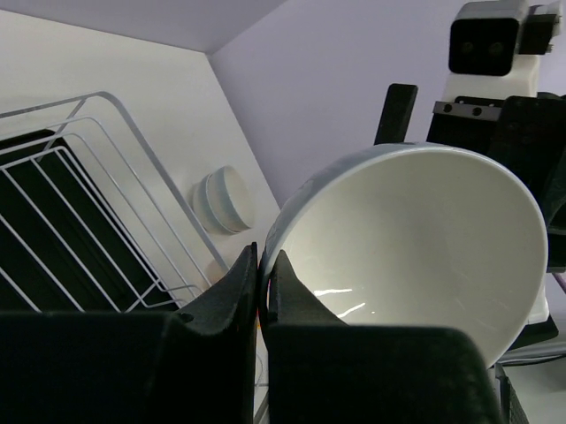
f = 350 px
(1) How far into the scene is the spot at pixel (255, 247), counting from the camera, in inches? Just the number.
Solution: 5.7
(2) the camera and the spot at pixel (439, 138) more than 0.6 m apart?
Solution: no
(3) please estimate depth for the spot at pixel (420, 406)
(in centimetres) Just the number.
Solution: 2.9
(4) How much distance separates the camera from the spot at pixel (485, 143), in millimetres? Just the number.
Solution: 251
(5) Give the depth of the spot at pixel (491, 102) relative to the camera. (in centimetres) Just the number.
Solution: 24.6
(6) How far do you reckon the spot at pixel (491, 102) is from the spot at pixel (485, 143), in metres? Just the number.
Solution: 0.029
